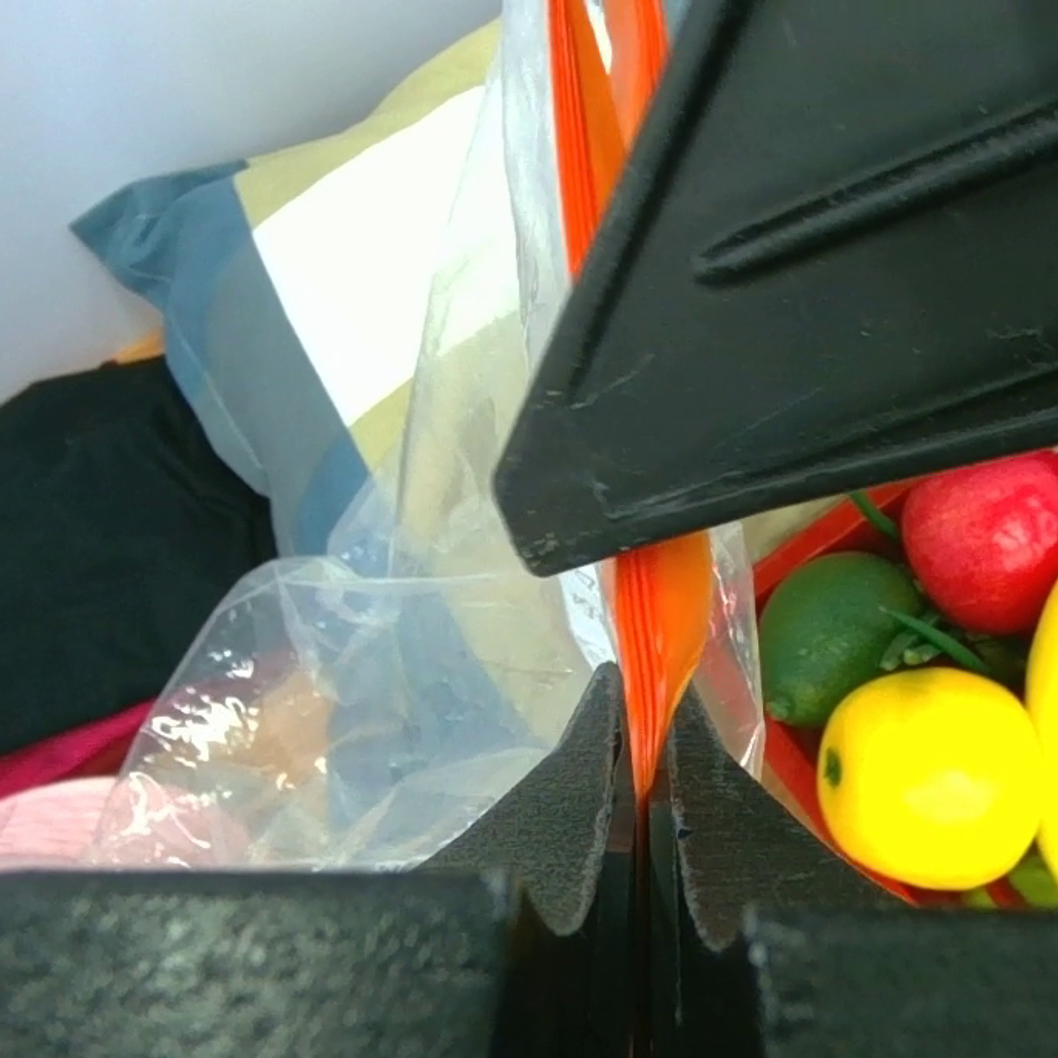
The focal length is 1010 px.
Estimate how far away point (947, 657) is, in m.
0.390
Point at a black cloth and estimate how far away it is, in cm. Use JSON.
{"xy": [0, 581], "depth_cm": 54.1}
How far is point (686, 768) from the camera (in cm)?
10.1
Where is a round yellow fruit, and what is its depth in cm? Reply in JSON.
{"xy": [927, 766], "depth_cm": 33.9}
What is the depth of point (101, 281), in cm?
60.3
